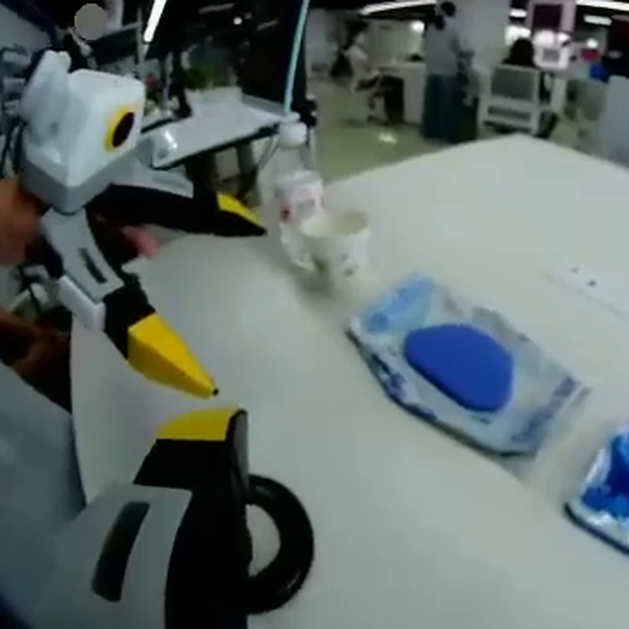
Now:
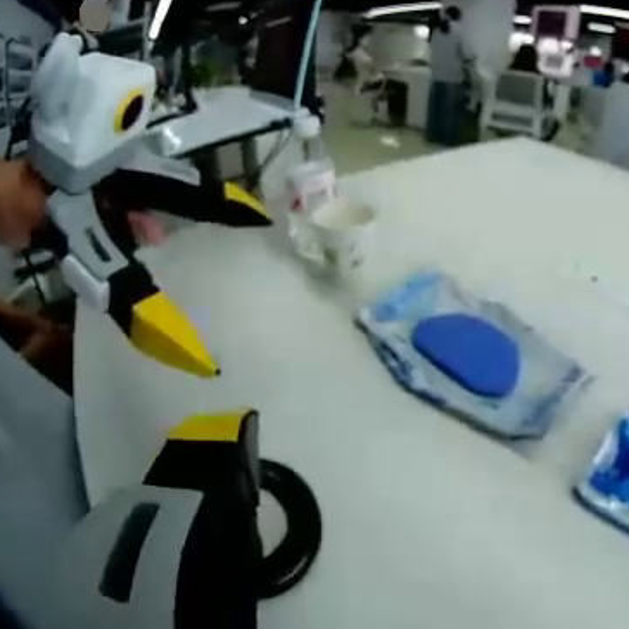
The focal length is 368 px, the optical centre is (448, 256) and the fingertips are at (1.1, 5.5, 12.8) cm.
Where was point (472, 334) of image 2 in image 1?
[465, 344]
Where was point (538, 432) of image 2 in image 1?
[529, 449]
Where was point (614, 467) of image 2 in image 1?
[606, 483]
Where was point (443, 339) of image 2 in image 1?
[435, 351]
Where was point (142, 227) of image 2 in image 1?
[137, 240]
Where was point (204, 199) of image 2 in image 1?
[198, 211]
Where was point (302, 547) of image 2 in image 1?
[294, 566]
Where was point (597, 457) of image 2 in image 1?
[589, 473]
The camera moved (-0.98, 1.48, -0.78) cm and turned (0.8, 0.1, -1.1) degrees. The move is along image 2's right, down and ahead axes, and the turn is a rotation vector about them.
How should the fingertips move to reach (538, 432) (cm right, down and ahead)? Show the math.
In image 1: (529, 449)
Lens distortion: too large to triangulate
Depth by eye ≈ 23.4 cm
Right of the camera ≈ 6.4 cm
Down from the camera ≈ 12.5 cm
Offset = (right, down, depth) - fingertips = (6.4, 12.5, 23.4) - (1.1, 5.5, 12.8) = (5.3, 7.0, 10.6) cm
Between the fingers? no
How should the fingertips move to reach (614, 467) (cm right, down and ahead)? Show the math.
In image 1: (606, 483)
Lens distortion: too large to triangulate
Depth by eye ≈ 21.5 cm
Right of the camera ≈ 12.1 cm
Down from the camera ≈ 15.3 cm
Offset = (right, down, depth) - fingertips = (12.1, 15.3, 21.5) - (1.1, 5.5, 12.8) = (11.0, 9.8, 8.7) cm
Between the fingers? no
